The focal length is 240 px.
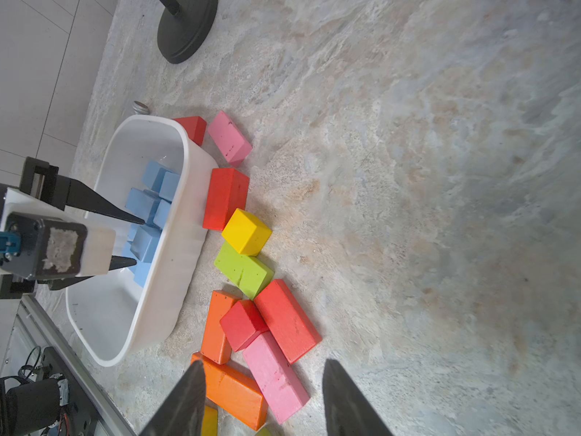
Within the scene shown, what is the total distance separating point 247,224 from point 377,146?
0.418 feet

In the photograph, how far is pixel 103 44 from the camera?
0.567 m

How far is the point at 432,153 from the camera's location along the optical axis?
0.197 metres

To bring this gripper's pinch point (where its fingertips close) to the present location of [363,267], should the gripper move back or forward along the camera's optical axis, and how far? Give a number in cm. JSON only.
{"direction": "forward", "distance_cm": 10.9}

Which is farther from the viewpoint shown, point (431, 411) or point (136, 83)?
point (136, 83)

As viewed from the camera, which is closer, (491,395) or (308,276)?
(491,395)

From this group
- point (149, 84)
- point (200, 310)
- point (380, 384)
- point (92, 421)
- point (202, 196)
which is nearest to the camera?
point (380, 384)

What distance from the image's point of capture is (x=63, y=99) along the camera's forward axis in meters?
0.519

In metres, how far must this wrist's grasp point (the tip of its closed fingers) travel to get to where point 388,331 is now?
0.125

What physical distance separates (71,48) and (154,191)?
489mm

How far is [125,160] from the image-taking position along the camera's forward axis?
0.312 meters

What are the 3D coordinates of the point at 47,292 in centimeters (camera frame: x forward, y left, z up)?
(45.5, 51.7, -14.6)

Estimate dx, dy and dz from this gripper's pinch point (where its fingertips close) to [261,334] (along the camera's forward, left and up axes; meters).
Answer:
(0.119, 0.016, -0.041)

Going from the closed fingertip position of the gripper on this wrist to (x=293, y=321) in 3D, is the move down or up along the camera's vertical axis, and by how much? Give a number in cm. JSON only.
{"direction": "down", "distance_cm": 2.5}

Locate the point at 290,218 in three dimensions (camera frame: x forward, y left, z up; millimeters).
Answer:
(237, 2, -1)

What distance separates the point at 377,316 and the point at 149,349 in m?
0.279

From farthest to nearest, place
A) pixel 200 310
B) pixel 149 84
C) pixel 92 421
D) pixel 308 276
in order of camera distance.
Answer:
pixel 149 84, pixel 92 421, pixel 200 310, pixel 308 276

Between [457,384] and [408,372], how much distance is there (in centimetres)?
2.7

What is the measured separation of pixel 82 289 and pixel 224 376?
23.2cm

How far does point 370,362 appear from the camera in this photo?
0.608 ft

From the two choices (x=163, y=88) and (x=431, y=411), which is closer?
(x=431, y=411)

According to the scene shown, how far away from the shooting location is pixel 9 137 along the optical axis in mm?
454

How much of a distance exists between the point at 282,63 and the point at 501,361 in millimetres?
301

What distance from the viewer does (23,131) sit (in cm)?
47.1

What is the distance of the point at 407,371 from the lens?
175 mm

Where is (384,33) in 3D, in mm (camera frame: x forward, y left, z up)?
(232, -80, 149)

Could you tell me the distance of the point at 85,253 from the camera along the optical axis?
140mm
